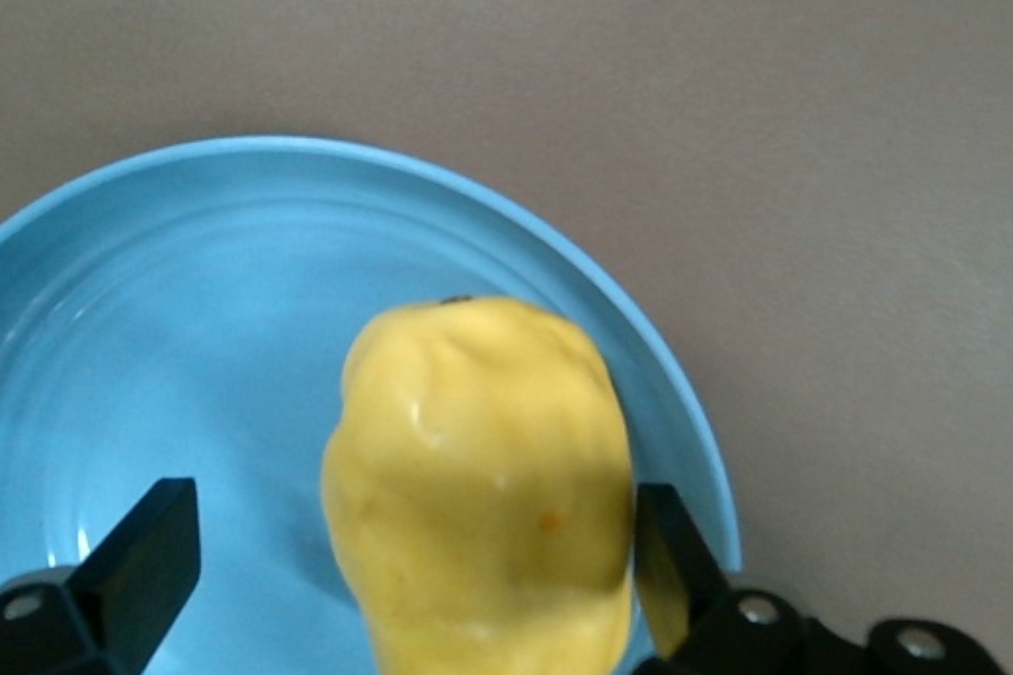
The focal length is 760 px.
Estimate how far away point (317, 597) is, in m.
0.181
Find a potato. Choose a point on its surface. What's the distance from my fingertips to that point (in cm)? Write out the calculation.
Where the fingertips would meet: pixel (423, 502), depth ≈ 16.4 cm
Potato: pixel (479, 498), depth ≈ 13.0 cm
Ahead = object depth − fingertip depth = 13.0 − 16.4 = -3.4 cm
Right of the fingertips ≈ 1.2 cm
Down from the fingertips ≈ -1.3 cm
Distance = √(ahead² + right² + down²) = √((-3.4)² + 1.2² + (-1.3)²) = 3.8 cm
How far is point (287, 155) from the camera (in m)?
0.159
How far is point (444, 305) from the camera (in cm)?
14.6
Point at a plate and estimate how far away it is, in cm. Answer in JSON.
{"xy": [137, 342], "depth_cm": 17.5}
